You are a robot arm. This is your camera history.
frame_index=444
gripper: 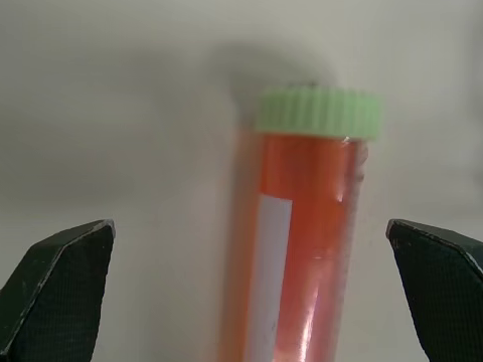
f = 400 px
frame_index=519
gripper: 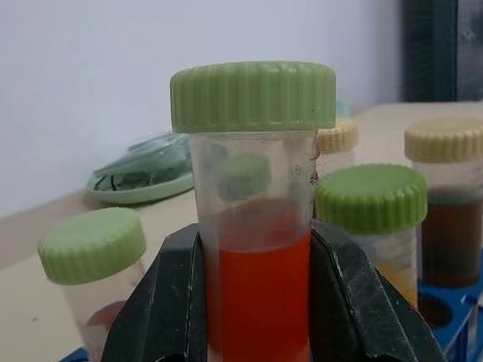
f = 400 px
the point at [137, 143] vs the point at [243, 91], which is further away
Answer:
The point at [137, 143] is more distant.
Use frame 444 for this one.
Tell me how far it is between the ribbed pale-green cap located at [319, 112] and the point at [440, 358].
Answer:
My estimate is 6.5 cm.
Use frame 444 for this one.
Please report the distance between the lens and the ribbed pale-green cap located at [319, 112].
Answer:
Looks like 11.1 cm.
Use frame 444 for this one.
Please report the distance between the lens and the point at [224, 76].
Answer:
Approximately 12.6 cm.
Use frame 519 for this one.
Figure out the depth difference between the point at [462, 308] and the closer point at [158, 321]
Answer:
Depth difference is 10.8 cm.
